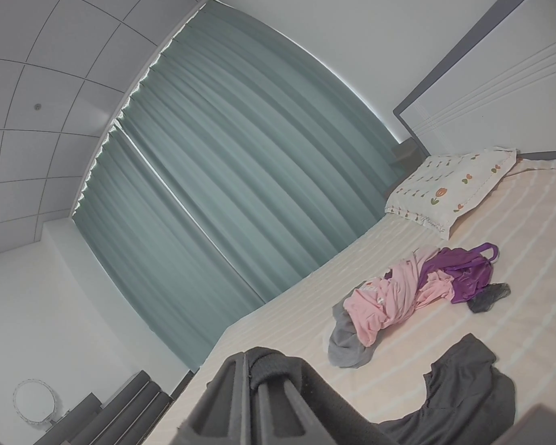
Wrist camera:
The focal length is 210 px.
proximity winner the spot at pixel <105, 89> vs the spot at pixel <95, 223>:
spot at pixel <105, 89>
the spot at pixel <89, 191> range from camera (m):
2.05
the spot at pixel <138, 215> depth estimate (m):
1.94
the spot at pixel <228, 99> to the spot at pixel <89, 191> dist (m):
2.15
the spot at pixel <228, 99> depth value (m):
1.62
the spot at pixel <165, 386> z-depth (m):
1.81
